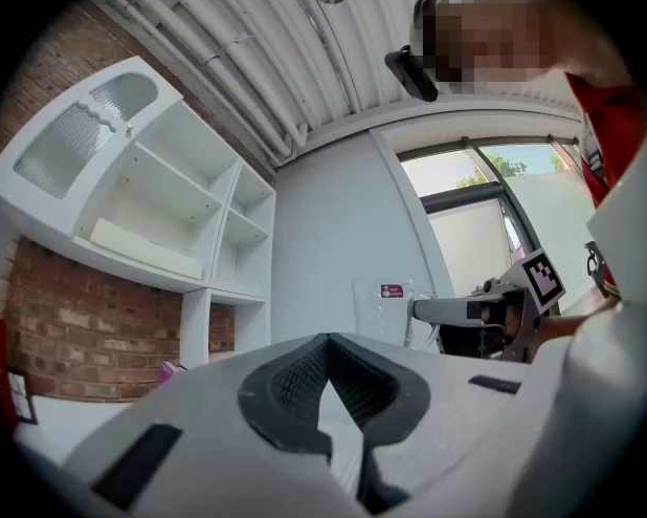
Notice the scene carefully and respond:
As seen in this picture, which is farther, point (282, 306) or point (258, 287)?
point (282, 306)

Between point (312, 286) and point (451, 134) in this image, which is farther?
point (451, 134)

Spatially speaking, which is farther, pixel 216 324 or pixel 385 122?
pixel 385 122

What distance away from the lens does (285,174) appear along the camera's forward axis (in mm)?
1536

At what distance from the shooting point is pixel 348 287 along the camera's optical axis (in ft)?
2.952

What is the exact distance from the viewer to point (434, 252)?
74.8 cm

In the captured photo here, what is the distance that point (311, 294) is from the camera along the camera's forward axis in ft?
3.202

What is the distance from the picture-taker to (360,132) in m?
1.338

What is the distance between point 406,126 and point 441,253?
1327 mm

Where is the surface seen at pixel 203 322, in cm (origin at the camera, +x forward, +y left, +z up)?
(40.3, 37.0, -19.7)

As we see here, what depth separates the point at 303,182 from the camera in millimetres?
1370

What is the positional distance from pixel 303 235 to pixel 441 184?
135.2 centimetres

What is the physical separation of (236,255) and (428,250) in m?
1.079

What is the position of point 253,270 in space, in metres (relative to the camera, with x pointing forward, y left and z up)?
(0.765, 0.354, -0.057)

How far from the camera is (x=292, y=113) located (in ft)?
4.042

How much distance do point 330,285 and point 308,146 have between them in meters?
1.409

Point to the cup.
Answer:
[383, 313]

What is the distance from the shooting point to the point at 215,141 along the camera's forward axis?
544 mm

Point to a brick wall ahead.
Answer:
[103,320]
